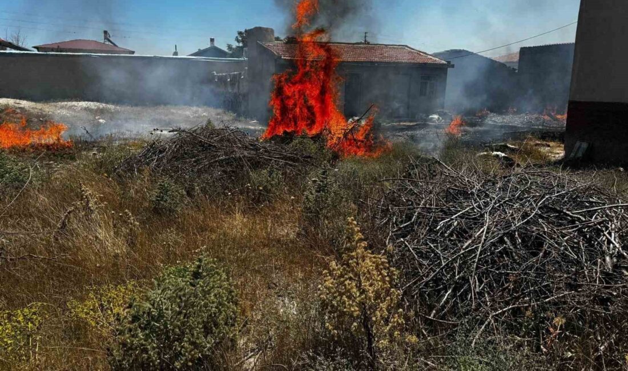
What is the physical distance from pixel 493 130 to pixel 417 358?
20.1m

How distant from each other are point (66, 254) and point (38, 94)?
2735 cm

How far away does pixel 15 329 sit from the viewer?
296 centimetres

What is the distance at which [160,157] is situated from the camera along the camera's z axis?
759cm

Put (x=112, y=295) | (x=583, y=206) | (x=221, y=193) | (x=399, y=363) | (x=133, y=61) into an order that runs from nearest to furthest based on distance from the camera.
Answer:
(x=399, y=363), (x=112, y=295), (x=583, y=206), (x=221, y=193), (x=133, y=61)

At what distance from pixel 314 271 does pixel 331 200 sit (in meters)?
1.45

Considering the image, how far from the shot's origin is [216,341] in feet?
8.92

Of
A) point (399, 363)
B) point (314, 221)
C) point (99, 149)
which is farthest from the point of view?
point (99, 149)

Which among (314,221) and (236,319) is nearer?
(236,319)

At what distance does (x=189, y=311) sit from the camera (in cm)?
261

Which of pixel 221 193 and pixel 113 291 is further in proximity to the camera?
pixel 221 193

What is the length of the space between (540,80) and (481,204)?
3727cm

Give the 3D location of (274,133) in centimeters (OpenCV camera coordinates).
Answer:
(-136, -181, 1415)

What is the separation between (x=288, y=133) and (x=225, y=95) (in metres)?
20.4

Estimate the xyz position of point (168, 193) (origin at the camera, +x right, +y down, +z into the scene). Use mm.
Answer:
(-2033, 107, 5691)

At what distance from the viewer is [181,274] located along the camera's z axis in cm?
304

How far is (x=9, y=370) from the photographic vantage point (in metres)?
2.68

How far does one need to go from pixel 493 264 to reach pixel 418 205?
1073 millimetres

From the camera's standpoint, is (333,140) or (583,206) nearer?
(583,206)

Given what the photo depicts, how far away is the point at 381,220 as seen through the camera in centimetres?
467

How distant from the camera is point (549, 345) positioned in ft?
9.30

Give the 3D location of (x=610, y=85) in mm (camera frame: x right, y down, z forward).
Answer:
(7746, -2617, 10664)

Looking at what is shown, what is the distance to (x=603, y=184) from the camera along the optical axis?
209 inches
